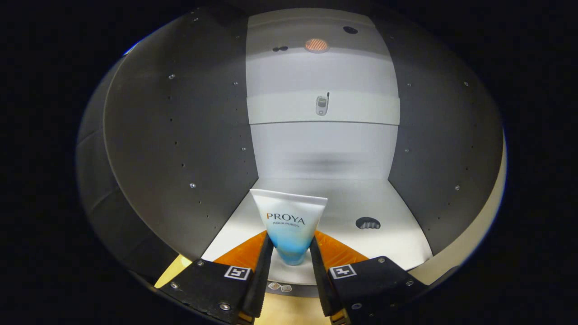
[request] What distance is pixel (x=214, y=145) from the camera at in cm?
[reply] 20.3 cm
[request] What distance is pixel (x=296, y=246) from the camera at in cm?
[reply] 11.4 cm
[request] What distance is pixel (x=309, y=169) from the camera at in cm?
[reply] 34.7 cm
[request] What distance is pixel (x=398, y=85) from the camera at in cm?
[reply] 20.8 cm
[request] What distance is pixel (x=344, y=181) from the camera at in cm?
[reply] 33.6 cm
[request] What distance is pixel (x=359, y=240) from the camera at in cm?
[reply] 17.6 cm
